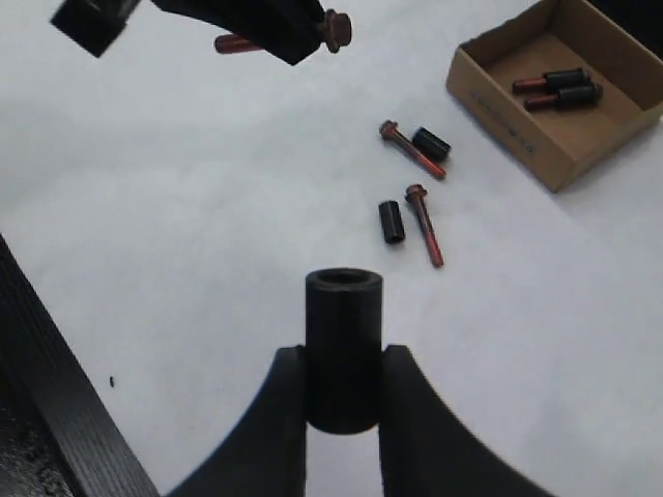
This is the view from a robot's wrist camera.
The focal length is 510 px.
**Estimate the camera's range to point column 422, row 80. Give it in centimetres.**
In camera coordinates, point column 422, row 80 has a depth of 51.9 centimetres.

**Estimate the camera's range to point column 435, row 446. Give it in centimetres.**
In camera coordinates, point column 435, row 446 has a depth of 7.7 centimetres.

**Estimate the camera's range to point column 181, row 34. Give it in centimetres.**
In camera coordinates, point column 181, row 34 has a depth of 54.1 centimetres.

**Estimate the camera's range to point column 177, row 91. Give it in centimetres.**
In camera coordinates, point column 177, row 91 has a depth of 51.0 centimetres.

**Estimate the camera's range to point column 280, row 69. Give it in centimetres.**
In camera coordinates, point column 280, row 69 has a depth of 52.3 centimetres.

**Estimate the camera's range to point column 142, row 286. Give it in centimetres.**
In camera coordinates, point column 142, row 286 has a depth of 42.3 centimetres.

